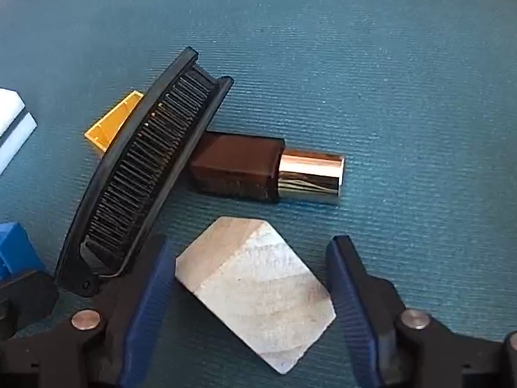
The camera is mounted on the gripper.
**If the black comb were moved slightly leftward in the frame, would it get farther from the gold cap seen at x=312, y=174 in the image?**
yes

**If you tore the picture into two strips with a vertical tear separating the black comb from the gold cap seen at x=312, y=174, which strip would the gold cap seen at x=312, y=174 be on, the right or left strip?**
right

